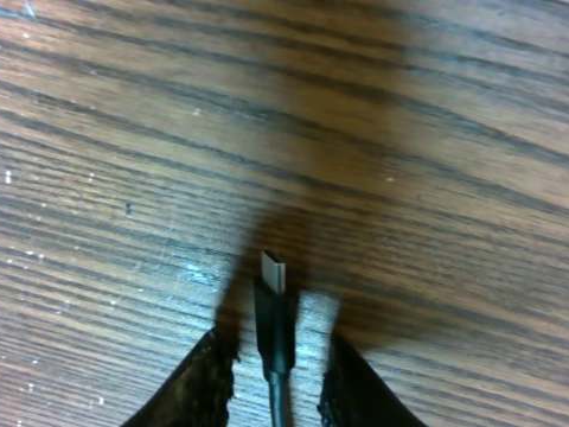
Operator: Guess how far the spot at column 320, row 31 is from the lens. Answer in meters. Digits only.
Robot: 0.070
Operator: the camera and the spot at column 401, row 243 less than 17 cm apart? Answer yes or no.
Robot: yes
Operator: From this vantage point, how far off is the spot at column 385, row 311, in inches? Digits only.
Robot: 3.6
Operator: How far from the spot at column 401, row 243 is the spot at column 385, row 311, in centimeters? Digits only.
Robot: 1.8
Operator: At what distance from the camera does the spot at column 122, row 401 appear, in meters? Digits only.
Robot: 0.113
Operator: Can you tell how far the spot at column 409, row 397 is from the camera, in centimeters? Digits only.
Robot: 10.0
